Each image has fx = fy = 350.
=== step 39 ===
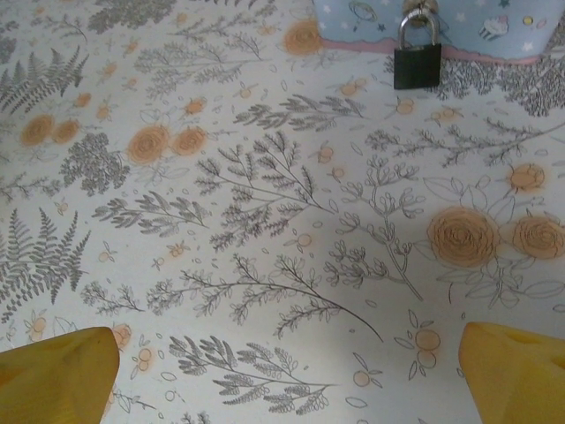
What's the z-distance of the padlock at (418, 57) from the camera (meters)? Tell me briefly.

The camera is separated from the padlock at (418, 57) by 0.243m.

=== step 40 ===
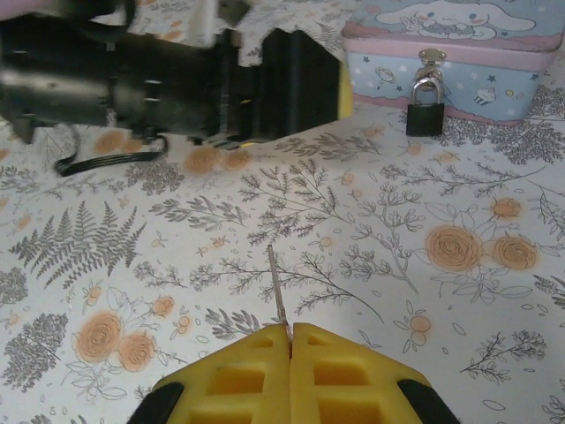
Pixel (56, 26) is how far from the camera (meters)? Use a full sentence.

Relative to the camera, pixel (56, 26) sits at a depth of 0.168m.

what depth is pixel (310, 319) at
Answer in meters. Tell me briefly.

The camera is separated from pixel (310, 319) by 0.254m.

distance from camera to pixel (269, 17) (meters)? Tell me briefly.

The picture puts pixel (269, 17) at a depth of 0.524m.

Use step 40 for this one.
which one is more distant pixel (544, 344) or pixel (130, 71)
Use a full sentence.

Of pixel (544, 344) and pixel (130, 71), the more distant from the viewpoint is pixel (544, 344).

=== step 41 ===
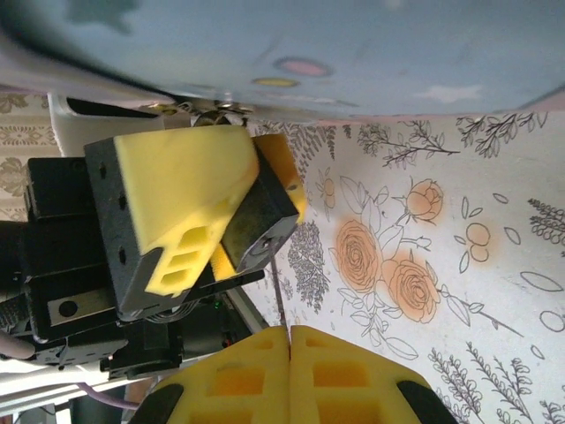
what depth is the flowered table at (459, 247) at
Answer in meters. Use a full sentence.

Seen from the camera, the flowered table at (459, 247) lies at a depth of 0.124m.

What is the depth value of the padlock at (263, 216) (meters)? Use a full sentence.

From where the picture was taken, the padlock at (263, 216) is about 0.096m away.

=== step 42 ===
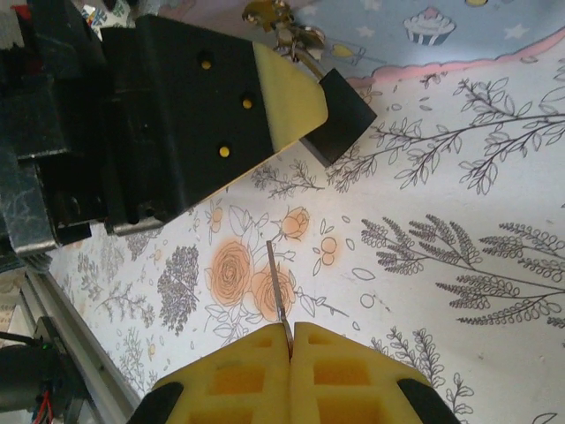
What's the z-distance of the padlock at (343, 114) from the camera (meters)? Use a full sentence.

The distance from the camera to the padlock at (343, 114) is 0.144m.

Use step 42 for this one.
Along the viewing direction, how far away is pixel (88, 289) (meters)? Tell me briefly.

The camera sees pixel (88, 289) at a depth of 0.376m.

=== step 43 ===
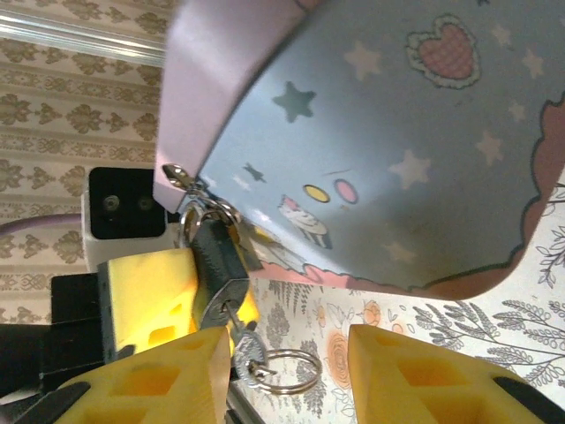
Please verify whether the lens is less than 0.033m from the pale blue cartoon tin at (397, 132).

No.

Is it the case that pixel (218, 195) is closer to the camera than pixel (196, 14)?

No.

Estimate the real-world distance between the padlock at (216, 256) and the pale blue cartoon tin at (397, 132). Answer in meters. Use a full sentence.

distance from the padlock at (216, 256) to the pale blue cartoon tin at (397, 132) is roughly 0.074m

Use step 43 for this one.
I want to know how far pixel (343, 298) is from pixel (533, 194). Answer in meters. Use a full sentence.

The vector from pixel (343, 298) to pixel (533, 194) has a length of 0.206m.

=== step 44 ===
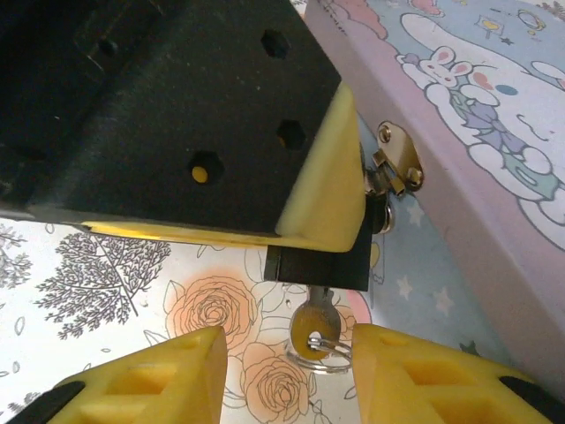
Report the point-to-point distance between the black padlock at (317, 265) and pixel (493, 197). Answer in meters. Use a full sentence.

The segment joining the black padlock at (317, 265) and pixel (493, 197) has a length of 0.044m.

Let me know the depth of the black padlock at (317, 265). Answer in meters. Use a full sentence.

The black padlock at (317, 265) lies at roughly 0.090m from the camera.

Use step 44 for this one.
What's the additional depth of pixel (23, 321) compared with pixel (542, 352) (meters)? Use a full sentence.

The depth gap between pixel (542, 352) and the farther pixel (23, 321) is 0.090m.

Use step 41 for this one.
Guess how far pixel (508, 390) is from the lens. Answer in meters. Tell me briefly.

The estimated depth of pixel (508, 390) from the camera is 0.112m.

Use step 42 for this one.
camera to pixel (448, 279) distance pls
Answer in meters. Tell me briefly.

Pixel (448, 279) sits 0.124m from the camera.

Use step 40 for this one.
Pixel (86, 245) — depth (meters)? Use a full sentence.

From the look of it, pixel (86, 245) is 0.343m from the camera.

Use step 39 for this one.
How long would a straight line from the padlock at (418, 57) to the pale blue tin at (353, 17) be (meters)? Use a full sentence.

Taking depth into account, the padlock at (418, 57) and the pale blue tin at (353, 17) are 0.060m apart.

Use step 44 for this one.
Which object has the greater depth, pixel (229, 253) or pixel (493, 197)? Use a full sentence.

Of the pair pixel (229, 253) and pixel (493, 197), the one farther out is pixel (229, 253).

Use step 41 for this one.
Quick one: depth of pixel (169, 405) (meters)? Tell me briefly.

In camera coordinates, pixel (169, 405) has a depth of 0.057m.

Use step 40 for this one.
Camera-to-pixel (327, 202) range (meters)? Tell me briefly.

Along the camera's viewing axis, pixel (327, 202) is 0.308m out.

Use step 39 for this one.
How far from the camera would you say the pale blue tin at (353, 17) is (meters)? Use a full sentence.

The pale blue tin at (353, 17) lies at roughly 0.261m from the camera.

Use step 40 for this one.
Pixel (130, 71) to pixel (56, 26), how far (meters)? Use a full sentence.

In the real scene, pixel (130, 71) and pixel (56, 26) are separated by 0.037m, point to point.

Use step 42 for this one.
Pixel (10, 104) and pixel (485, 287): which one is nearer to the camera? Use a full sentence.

Between pixel (10, 104) and pixel (485, 287), the one more in the foreground is pixel (10, 104).

